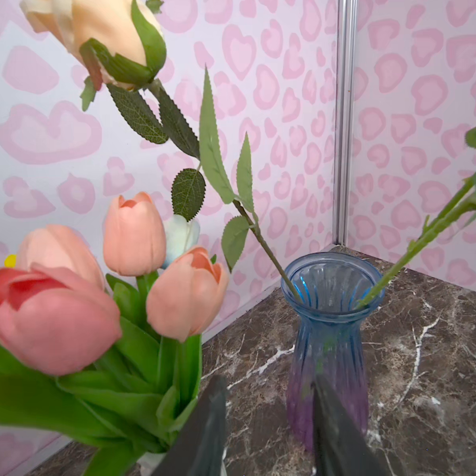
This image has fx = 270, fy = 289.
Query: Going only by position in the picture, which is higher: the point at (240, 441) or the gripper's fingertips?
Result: the gripper's fingertips
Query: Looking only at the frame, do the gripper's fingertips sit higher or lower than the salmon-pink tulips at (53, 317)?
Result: lower
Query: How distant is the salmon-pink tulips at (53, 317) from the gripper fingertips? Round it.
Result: 8 centimeters
